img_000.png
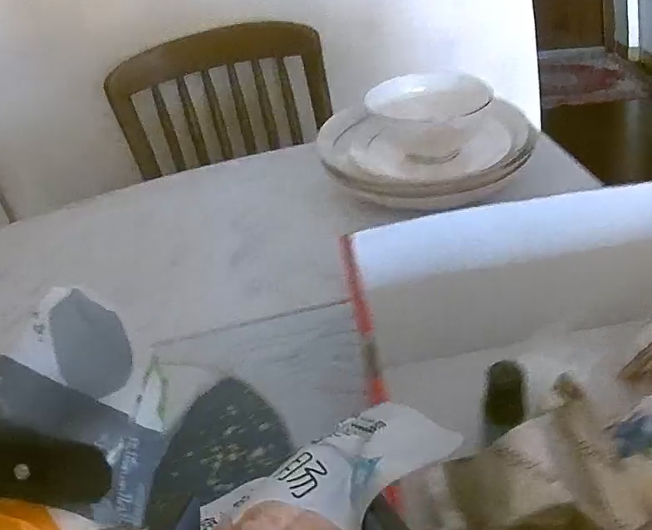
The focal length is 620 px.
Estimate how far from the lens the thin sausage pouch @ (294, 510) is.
120mm.
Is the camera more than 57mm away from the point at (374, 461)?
Yes.
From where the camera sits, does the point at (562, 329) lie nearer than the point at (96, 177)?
Yes.
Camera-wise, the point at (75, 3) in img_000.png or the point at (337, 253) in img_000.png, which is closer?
The point at (337, 253) in img_000.png.
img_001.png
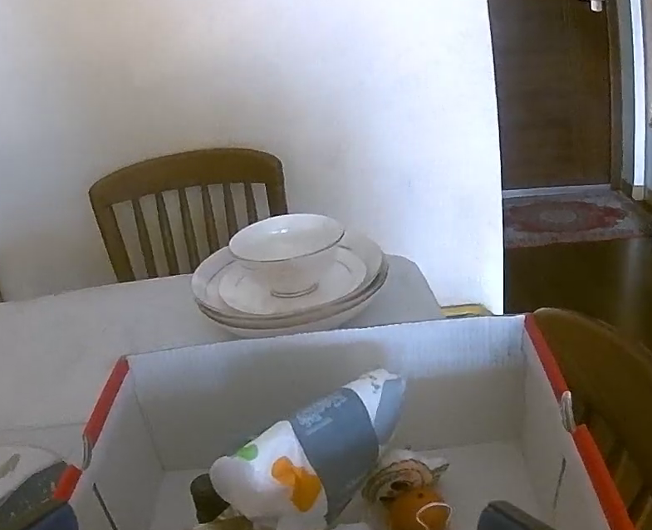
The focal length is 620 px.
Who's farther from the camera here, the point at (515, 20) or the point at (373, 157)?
The point at (515, 20).
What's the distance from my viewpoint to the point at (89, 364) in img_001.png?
608mm.
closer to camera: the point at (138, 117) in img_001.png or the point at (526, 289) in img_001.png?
The point at (138, 117) in img_001.png.
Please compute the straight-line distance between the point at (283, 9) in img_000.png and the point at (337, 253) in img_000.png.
860mm.
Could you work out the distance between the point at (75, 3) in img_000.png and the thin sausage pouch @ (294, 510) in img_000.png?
1257mm.
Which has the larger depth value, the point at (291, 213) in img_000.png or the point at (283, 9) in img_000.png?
The point at (283, 9) in img_000.png.
